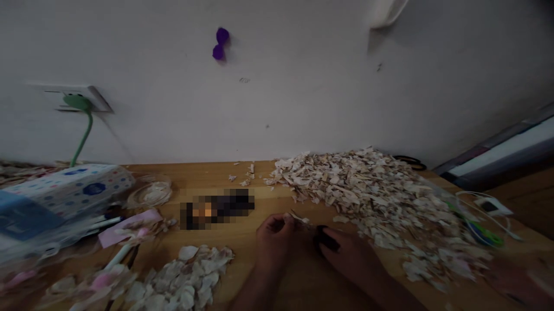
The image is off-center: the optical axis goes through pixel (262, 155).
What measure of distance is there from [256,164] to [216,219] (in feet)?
0.857

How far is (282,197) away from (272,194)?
3.0 centimetres

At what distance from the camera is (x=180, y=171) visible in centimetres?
45.9

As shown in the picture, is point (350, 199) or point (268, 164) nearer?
point (350, 199)

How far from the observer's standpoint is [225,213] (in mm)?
348

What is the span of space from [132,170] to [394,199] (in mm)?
802

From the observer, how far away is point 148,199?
1.193ft

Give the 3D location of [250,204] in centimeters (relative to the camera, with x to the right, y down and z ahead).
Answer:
(-3.2, 17.3, 36.4)

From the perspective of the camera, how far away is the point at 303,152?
510 millimetres

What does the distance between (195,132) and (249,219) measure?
0.426m

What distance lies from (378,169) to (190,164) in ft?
2.111

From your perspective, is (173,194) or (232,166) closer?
(173,194)

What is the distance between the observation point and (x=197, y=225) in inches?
13.14

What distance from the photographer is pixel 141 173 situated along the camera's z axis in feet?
1.427

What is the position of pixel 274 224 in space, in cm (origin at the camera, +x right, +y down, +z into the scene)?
(2.4, 19.3, 29.0)

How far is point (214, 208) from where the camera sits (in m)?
0.343

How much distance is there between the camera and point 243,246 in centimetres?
28.5

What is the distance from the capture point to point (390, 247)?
0.299 m

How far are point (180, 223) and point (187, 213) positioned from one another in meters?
0.033

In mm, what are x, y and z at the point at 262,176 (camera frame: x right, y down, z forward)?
(1, 97, 466)
